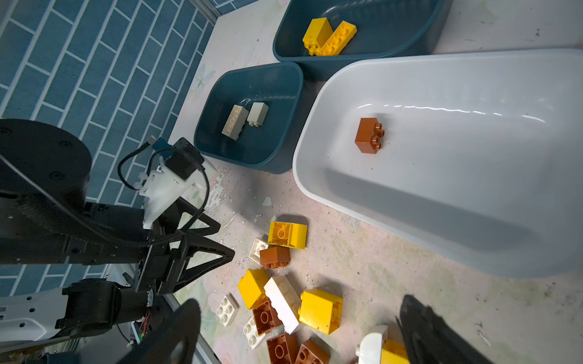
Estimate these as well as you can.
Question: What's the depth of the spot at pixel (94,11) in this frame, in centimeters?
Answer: 50.1 centimeters

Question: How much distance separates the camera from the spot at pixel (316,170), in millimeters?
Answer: 290 millimeters

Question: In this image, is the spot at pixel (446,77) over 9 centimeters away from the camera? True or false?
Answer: True

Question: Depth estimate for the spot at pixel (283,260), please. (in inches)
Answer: 11.4 inches

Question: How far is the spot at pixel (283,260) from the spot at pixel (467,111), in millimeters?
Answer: 275 millimeters

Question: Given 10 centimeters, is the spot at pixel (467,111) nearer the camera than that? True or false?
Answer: False

